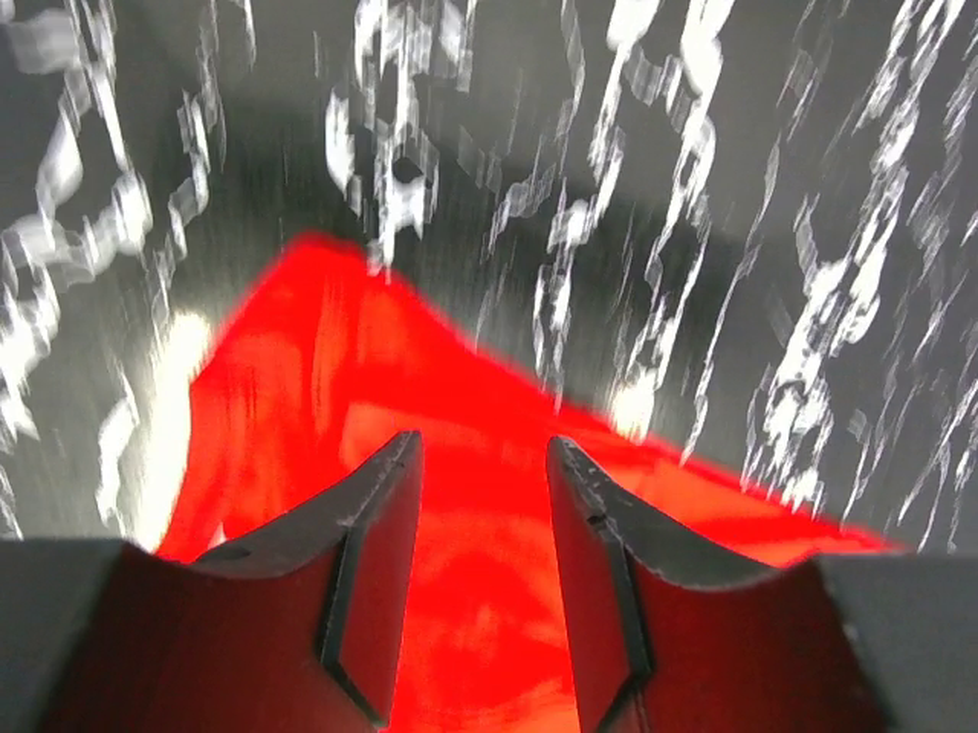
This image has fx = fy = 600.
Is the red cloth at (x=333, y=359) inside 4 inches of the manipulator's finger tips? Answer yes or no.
No
